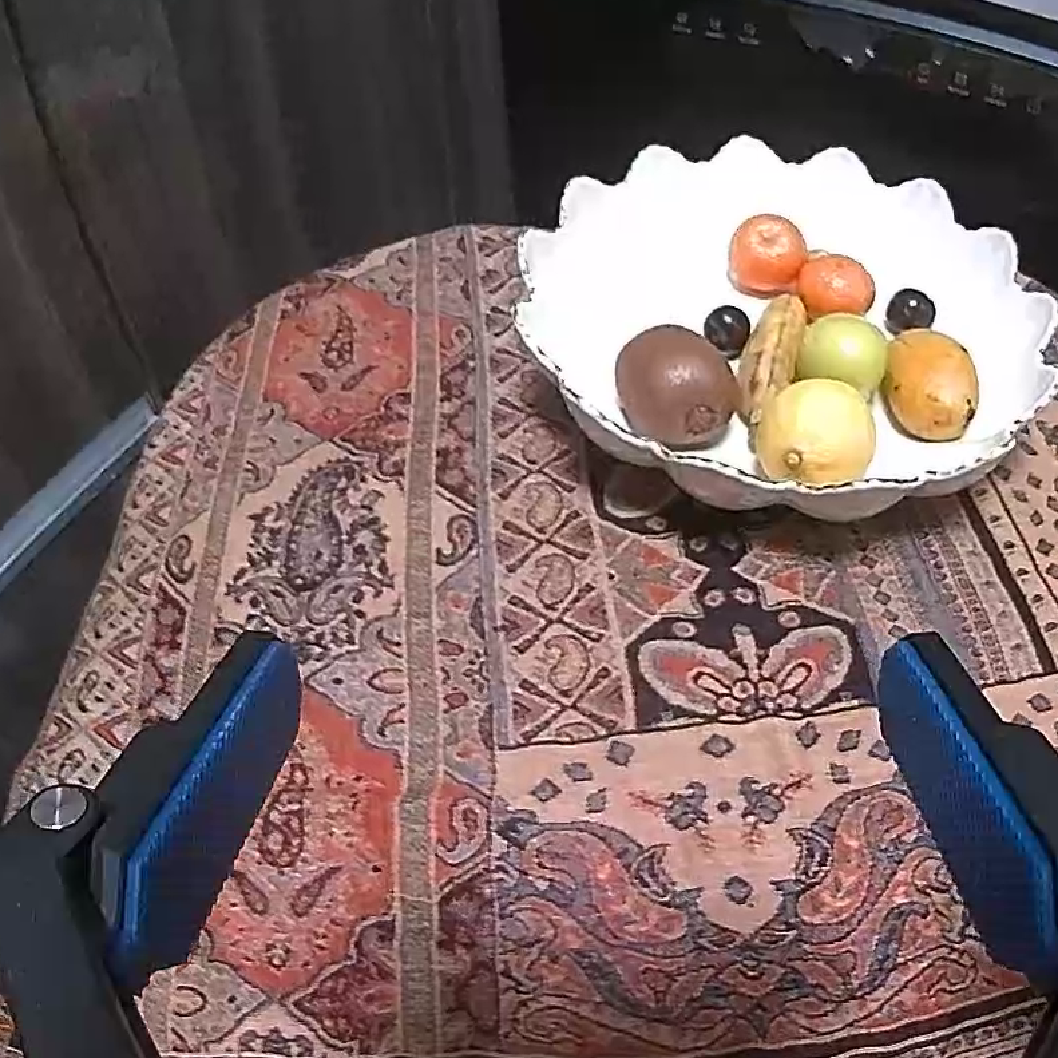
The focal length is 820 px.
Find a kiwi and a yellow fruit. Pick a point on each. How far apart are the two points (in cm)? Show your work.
Kiwi: at (676, 387), depth ≈ 37.9 cm
Yellow fruit: at (816, 423), depth ≈ 34.4 cm
Offset in the image plane ≈ 6.0 cm
Depth offset = 37.9 - 34.4 = 3.5 cm
Distance = sqrt(offset in the image plane^2 + depth offset^2) = sqrt(6.0^2 + 3.5^2) = 6.9 cm
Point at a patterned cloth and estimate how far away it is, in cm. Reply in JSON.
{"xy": [586, 931], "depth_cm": 24.9}
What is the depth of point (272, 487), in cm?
40.3
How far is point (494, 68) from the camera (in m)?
0.70
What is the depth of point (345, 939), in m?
0.24
